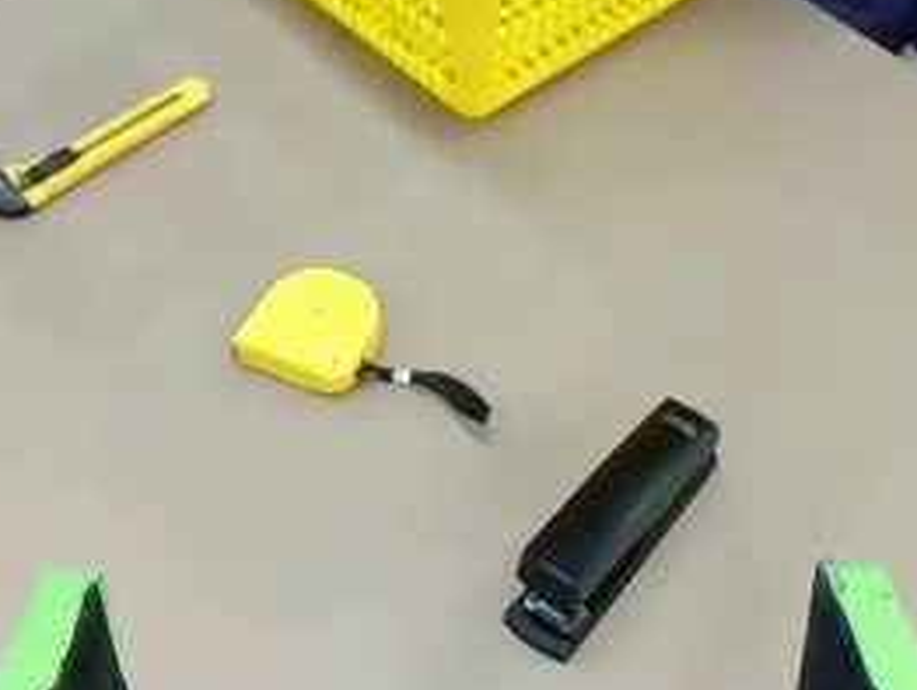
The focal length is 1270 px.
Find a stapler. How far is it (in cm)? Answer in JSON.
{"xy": [617, 530], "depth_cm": 48.6}
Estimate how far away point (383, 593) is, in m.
0.517
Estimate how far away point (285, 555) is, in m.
0.532
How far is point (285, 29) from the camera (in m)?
0.774
